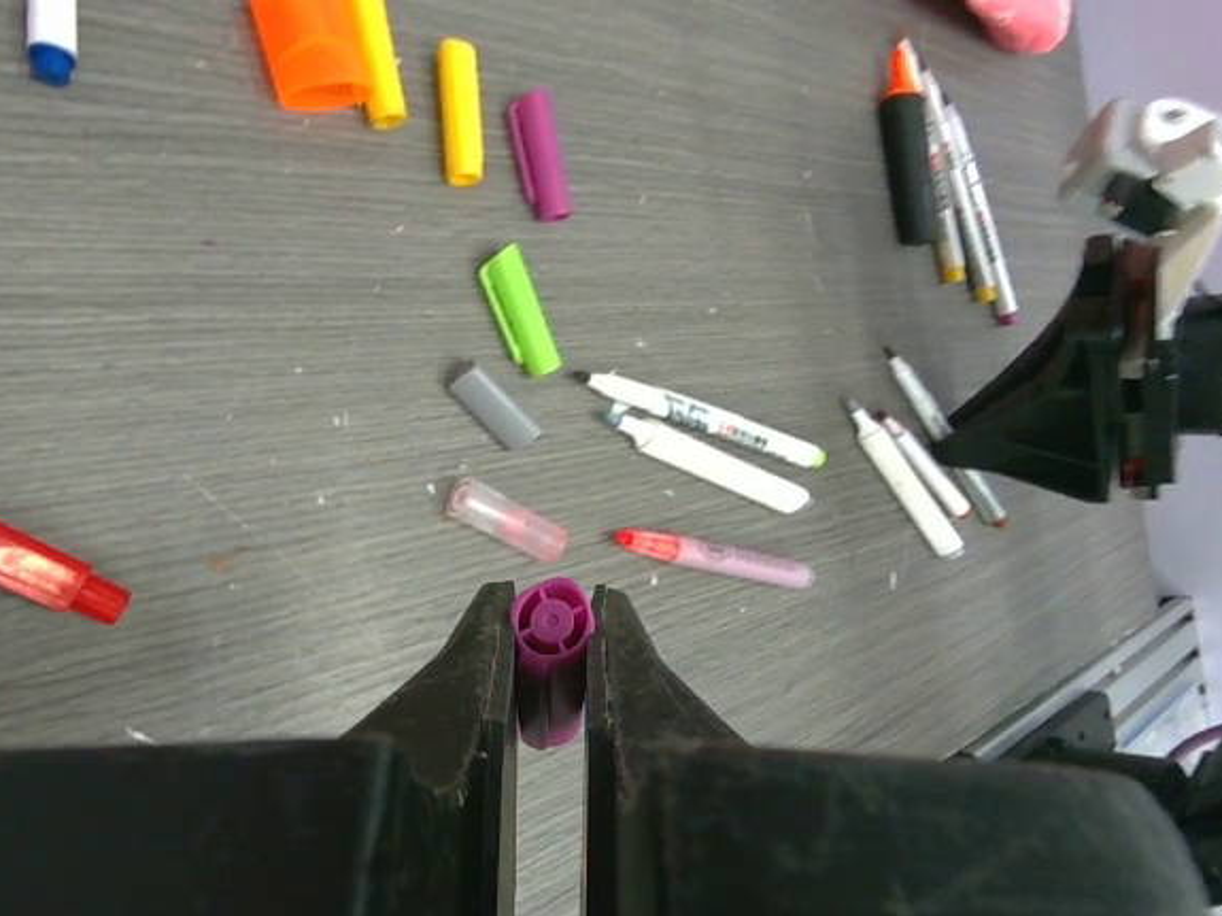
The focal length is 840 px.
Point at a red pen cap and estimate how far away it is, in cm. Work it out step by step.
Position in the image: (7, 557)
Opposite edges: (33, 599), (55, 549)
Apparent size = √((55 − 33)² + (599 − 549)²) = 55 px
Physical size ≈ 1.1 cm
Depth = focal length × physical size / apparent size = 840 × 1.1 / 55 = 16.8 cm
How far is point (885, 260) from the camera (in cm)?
41.5
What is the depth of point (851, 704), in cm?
37.0
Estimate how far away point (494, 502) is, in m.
0.25
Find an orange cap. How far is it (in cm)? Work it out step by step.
Position in the image: (309, 37)
Opposite edges: (267, 61), (358, 39)
Apparent size = √((358 − 267)² + (61 − 39)²) = 94 px
Physical size ≈ 2.6 cm
Depth = focal length × physical size / apparent size = 840 × 2.6 / 94 = 23.2 cm
